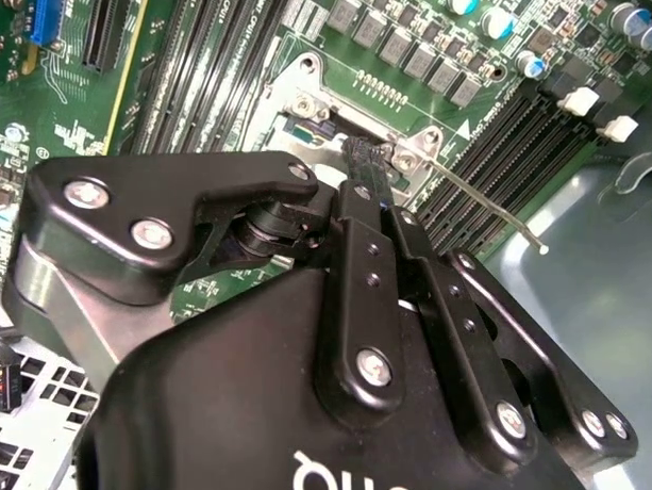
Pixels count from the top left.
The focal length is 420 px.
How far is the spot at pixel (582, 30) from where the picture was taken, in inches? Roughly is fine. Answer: 6 inches
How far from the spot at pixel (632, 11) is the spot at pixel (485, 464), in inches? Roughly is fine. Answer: 6 inches
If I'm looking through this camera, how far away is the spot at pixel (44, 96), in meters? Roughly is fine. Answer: 0.16 meters
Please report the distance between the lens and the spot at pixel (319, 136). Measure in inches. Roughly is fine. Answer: 7 inches
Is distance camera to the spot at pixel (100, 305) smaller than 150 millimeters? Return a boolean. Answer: true
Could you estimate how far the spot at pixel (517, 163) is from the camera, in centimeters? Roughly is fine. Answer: 18 centimeters
